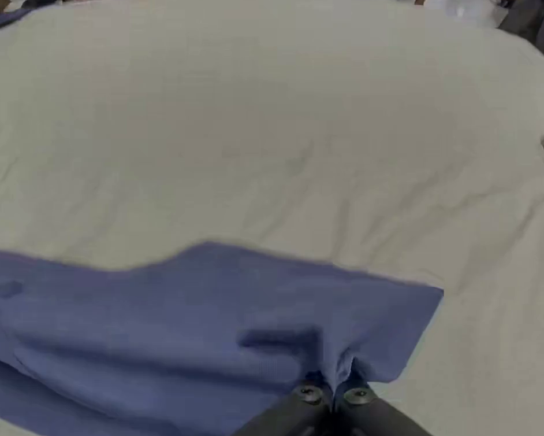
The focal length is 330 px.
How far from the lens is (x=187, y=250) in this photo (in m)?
0.258

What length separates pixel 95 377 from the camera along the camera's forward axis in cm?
18.4

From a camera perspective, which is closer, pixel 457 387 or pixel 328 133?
pixel 457 387

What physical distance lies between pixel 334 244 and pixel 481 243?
138 millimetres

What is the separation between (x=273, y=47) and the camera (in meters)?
0.496

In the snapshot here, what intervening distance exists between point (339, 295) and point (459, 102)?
369mm

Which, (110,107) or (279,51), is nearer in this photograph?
(110,107)

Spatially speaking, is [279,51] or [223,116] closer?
[223,116]

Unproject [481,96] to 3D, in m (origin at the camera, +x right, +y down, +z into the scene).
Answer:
(0.325, -0.202, 0.427)

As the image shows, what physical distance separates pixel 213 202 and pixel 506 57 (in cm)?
75.0

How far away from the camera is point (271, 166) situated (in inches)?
12.47

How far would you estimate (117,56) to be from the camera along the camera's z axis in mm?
495

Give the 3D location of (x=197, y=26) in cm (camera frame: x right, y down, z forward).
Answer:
(-15.9, -37.2, 57.3)

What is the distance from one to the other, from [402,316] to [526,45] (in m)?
1.026

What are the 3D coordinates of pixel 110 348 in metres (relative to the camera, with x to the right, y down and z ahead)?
(-0.110, 0.083, 0.192)

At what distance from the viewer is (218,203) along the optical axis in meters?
0.289

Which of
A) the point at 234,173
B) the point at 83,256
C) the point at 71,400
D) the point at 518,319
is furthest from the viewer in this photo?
the point at 234,173

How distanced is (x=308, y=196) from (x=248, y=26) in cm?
44.6

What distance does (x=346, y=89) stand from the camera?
40.9cm

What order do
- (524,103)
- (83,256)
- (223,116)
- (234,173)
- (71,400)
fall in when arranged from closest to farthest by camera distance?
(71,400), (83,256), (234,173), (223,116), (524,103)

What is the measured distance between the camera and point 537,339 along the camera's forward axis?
19.1 cm

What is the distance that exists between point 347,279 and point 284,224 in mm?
73

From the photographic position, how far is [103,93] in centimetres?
41.7
